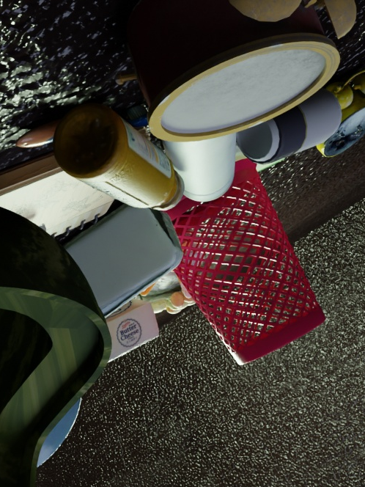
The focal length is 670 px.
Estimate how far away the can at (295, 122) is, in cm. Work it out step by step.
Edges: (244, 156), (340, 106)
True size across the view ≈ 11.7 cm
Size in pixels = √((340 - 244)² + (156 - 106)²) = 108 px
Distance from the camera = focal length · true size / size in pixels = 670 · 11.7 / 108 = 72.6 cm
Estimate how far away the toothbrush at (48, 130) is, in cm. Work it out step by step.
Edges: (18, 138), (147, 124)
True size across the view ≈ 9.9 cm
Size in pixels = √((147 - 18)² + (138 - 124)²) = 130 px
Distance from the camera = focal length · true size / size in pixels = 670 · 9.9 / 130 = 51.0 cm
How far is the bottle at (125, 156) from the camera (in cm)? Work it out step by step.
Edges: (62, 118), (172, 207)
True size across the view ≈ 11.3 cm
Size in pixels = √((172 - 62)² + (207 - 118)²) = 141 px
Distance from the camera = focal length · true size / size in pixels = 670 · 11.3 / 141 = 53.7 cm
